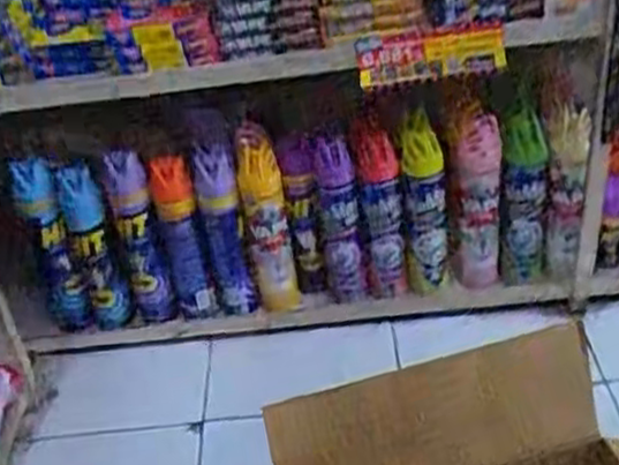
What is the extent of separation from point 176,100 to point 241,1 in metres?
0.184

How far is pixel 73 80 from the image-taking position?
1.274 meters

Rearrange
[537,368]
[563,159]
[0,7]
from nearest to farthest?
1. [537,368]
2. [0,7]
3. [563,159]

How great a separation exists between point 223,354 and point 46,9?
2.142 feet

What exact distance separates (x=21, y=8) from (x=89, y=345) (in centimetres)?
56.9

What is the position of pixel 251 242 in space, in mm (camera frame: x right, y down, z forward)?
(-96, 17, 1465)

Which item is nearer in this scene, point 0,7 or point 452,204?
point 0,7

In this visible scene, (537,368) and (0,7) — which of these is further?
(0,7)

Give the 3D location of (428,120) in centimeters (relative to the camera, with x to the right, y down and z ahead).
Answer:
(19.3, -18.2, 141.1)

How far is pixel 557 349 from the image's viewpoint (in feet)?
2.724

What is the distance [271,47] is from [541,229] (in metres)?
0.548

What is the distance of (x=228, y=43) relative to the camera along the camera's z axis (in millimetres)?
1299

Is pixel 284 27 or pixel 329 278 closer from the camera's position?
pixel 284 27

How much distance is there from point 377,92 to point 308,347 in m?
0.476

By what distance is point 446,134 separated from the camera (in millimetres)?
1426

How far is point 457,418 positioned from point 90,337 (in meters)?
0.849

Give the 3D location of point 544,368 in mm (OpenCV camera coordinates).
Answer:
(226, 131, 836)

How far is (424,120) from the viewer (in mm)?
1408

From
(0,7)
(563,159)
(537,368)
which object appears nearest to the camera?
(537,368)

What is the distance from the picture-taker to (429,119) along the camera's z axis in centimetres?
141.0

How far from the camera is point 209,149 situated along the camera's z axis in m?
1.411

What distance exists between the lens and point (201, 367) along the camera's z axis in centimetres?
146.6

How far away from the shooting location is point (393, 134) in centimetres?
147.6
